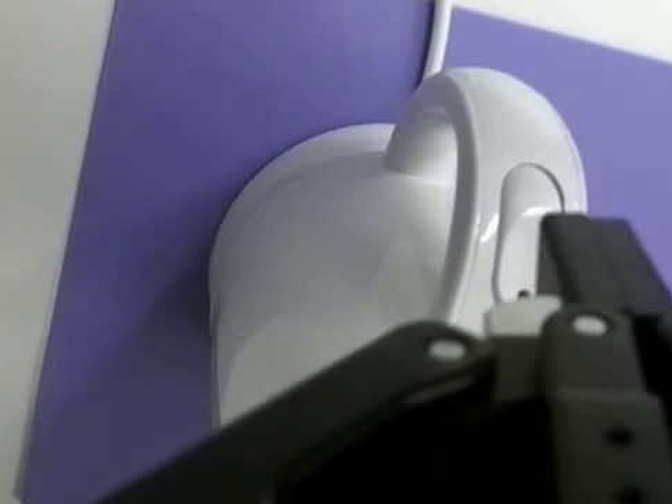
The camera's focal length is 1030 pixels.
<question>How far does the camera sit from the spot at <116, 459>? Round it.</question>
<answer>Around 46 centimetres.</answer>
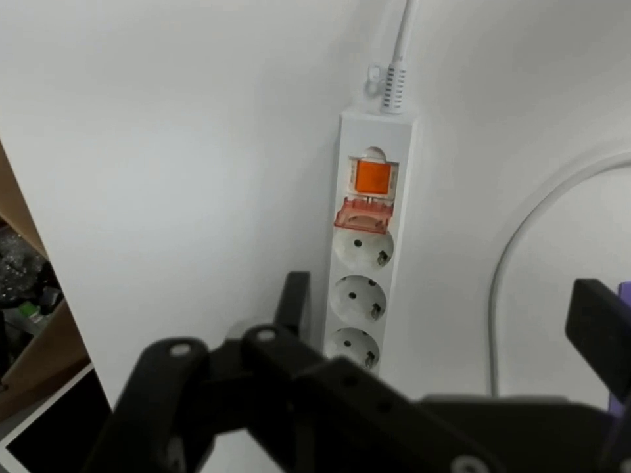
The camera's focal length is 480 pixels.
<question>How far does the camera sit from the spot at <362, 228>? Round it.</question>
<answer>Around 31 centimetres.</answer>
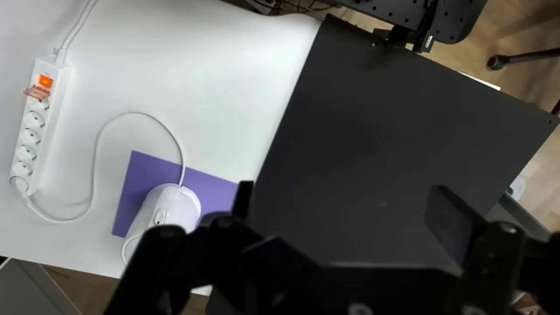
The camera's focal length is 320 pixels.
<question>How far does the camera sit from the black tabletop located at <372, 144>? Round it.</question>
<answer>Around 75 centimetres.</answer>
